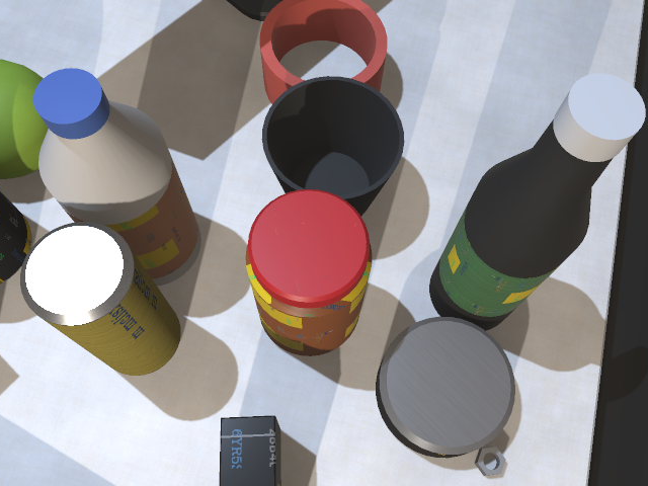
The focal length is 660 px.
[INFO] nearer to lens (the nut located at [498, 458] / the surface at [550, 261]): The surface at [550, 261]
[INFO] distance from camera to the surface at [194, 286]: 46.0 cm
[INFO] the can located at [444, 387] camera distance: 40.2 cm
